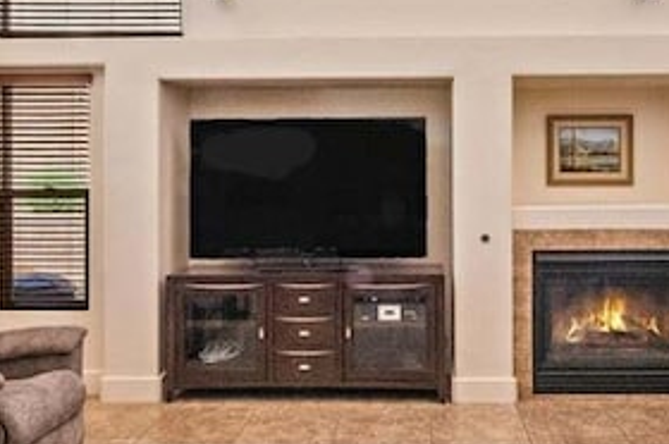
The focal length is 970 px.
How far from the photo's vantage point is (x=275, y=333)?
585 cm

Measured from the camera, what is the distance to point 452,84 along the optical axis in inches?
225

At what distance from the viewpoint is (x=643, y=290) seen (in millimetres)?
5798

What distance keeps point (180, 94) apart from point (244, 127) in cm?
55

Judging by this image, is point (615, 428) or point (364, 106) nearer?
point (615, 428)

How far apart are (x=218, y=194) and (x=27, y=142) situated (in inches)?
48.9

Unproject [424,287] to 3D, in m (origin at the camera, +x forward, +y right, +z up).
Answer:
(5.74, 0.53, -0.38)

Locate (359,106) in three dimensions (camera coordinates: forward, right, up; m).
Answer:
(6.16, 0.16, 0.74)

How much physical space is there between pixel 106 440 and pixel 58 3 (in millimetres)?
2686

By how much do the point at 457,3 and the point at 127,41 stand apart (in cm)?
199

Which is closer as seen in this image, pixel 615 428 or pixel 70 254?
pixel 615 428

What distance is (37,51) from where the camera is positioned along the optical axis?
5839mm

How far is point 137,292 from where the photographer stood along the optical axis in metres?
5.85

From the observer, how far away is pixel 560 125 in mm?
6141

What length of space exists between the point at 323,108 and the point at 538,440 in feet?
8.09

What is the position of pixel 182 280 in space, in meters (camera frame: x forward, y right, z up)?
(5.86, -0.89, -0.34)

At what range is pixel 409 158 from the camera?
587cm

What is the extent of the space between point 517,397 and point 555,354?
0.36m

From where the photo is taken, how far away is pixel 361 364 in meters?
5.83

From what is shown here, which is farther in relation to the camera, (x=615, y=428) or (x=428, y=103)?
(x=428, y=103)

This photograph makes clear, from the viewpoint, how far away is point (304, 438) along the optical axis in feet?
16.6
